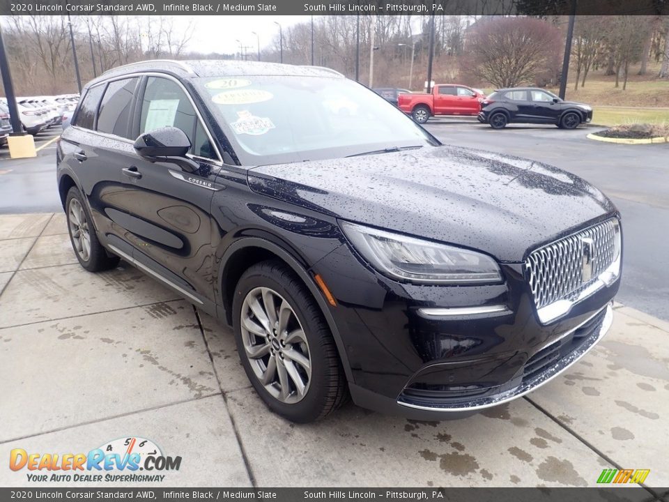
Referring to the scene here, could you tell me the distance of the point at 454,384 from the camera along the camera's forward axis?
6.89 ft

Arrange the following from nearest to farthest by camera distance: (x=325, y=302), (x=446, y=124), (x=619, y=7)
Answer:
1. (x=325, y=302)
2. (x=446, y=124)
3. (x=619, y=7)

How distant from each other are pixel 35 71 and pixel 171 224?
59.7 m

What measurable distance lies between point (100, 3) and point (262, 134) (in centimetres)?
4360

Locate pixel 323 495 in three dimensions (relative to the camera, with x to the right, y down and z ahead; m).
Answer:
(-0.05, 1.06, 2.24)

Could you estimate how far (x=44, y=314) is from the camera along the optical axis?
400cm

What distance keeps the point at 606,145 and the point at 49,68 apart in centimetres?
5608

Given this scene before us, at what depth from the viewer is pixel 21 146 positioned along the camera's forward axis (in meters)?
14.3

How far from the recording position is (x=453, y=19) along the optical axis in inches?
2579

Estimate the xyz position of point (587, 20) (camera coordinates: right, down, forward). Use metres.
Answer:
(21.86, -19.93, 44.75)

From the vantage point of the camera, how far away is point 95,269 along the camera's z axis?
4840 millimetres

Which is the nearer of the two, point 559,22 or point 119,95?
point 119,95

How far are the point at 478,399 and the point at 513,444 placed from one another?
591mm

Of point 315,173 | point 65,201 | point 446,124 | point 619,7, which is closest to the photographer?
point 315,173

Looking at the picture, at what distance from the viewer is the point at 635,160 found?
37.6 feet

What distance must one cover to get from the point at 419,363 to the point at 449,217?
610 millimetres

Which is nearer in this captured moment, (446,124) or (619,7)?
(446,124)

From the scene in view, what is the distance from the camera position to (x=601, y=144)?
14.7 m

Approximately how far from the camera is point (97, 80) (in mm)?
4734

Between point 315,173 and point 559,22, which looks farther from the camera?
point 559,22

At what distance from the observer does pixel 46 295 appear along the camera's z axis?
14.4 feet

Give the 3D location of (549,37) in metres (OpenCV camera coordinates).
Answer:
(16.96, -16.85, 40.78)

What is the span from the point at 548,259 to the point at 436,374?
2.27 feet
